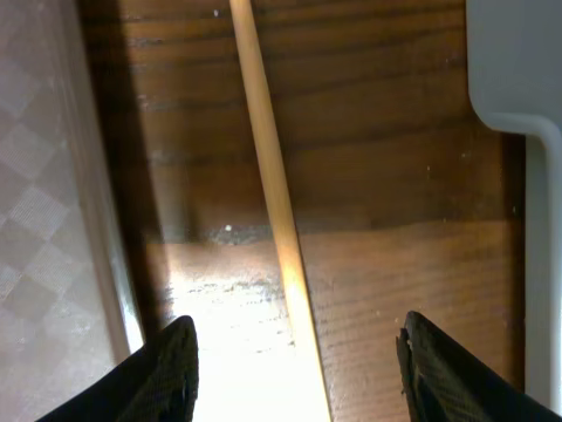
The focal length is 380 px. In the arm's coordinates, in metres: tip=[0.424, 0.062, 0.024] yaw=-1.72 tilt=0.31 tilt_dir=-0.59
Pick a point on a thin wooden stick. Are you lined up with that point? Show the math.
Thin wooden stick: at (247, 42)
Where the gripper would land: (278, 296)
Gap right in the image ≈ -0.010 m
Gap up in the image ≈ 0.080 m
Image right, in the arm's axes = (cos(yaw), sin(yaw)) = (cos(-1.72), sin(-1.72)) = (-0.149, -0.989)
Image up, in the arm's axes = (-sin(yaw), cos(yaw)) = (0.989, -0.149)
Move = gap right × image right + gap up × image up = -0.010 × (-0.149, -0.989) + 0.080 × (0.989, -0.149) = (0.081, -0.002) m
Goal = tip + move = (0.424, 0.062) + (0.081, -0.002) = (0.505, 0.060) m
Length of the move = √(0.081² + (-0.002)²) = 0.081 m
Lined up (within 0.02 m)? 0.081 ≥ 0.02, so no
